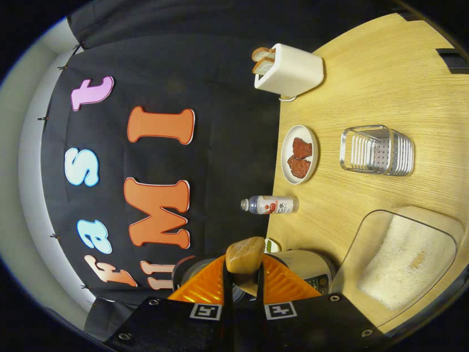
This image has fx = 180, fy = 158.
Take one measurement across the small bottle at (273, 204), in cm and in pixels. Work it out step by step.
Actual size: about 19.3 cm
Edges: (240, 204), (298, 204)
Size in the image = 298 - 240 = 58 px
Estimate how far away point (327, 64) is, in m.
0.381
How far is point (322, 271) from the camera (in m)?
0.297
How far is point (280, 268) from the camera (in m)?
0.109
